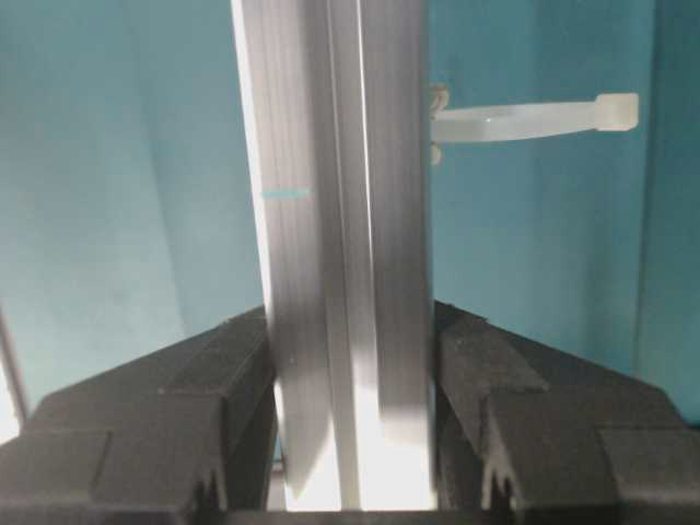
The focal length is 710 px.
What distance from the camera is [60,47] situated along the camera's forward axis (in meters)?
0.45

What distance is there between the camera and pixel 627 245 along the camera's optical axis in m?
0.48

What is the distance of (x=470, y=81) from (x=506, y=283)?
0.14 meters

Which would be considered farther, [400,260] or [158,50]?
[158,50]

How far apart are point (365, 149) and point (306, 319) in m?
0.03

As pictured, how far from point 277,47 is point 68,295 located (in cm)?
44.9

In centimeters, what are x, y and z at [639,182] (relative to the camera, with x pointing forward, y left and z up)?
(46.8, -19.3, 6.0)

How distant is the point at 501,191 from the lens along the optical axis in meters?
0.48

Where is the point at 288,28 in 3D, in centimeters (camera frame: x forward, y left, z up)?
(10.8, 0.9, 3.7)

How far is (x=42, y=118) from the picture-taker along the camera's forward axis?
46.8 centimetres

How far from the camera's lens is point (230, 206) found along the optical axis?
1.592 feet

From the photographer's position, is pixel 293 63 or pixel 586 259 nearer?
pixel 293 63

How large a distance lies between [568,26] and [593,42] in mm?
19

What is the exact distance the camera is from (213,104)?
461mm

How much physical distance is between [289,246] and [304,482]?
4.5 cm

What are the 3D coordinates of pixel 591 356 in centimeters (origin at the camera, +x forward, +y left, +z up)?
(51.3, -17.7, -6.0)

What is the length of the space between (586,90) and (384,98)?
1.252ft

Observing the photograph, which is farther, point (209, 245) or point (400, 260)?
point (209, 245)

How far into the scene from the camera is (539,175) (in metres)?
0.47

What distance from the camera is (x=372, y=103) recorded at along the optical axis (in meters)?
0.11

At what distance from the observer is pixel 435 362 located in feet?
0.40
